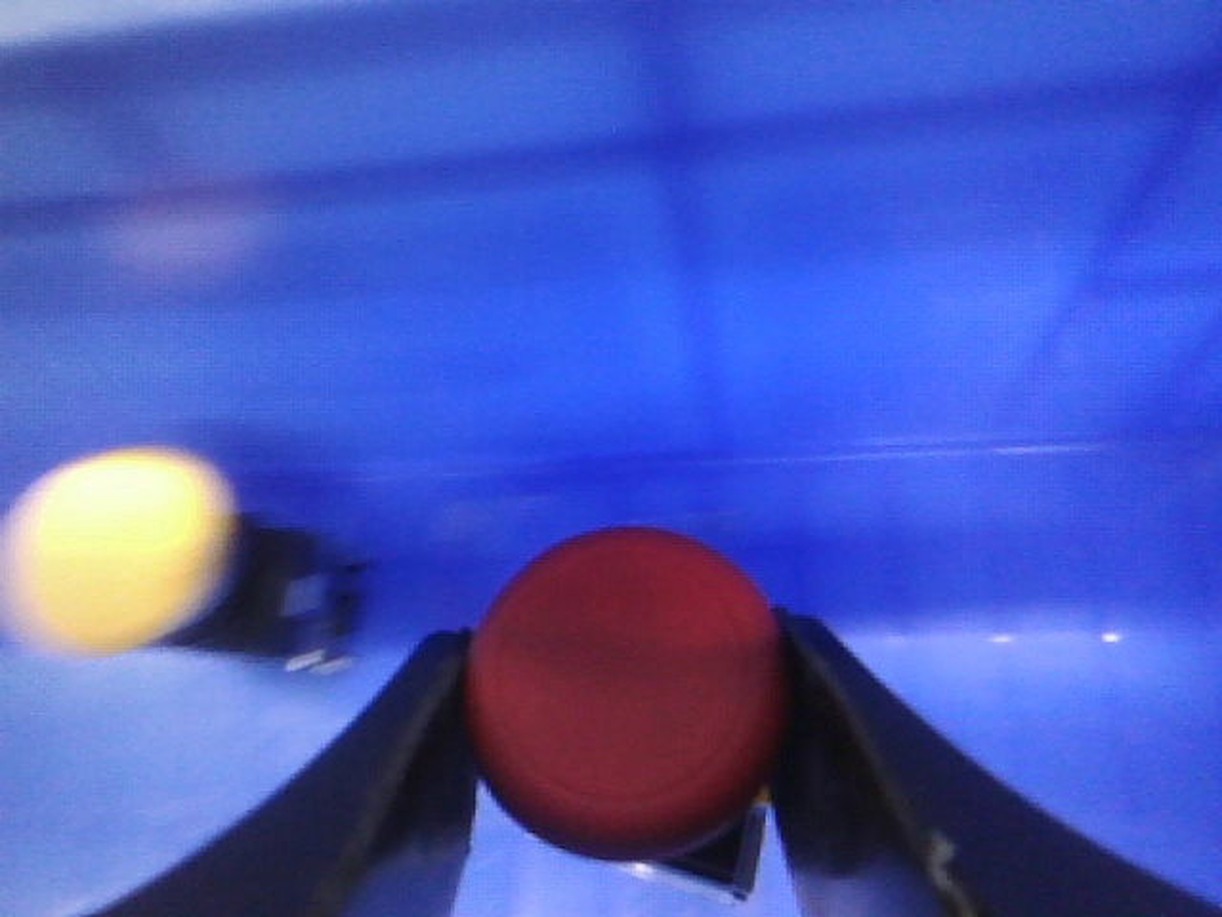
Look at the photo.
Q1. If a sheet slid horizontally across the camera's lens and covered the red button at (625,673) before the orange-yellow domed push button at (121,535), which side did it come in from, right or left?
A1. Right

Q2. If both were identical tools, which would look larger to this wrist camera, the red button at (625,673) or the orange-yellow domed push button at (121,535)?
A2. The red button

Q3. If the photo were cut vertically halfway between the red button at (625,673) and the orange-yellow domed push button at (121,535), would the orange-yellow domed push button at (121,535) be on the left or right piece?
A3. Left

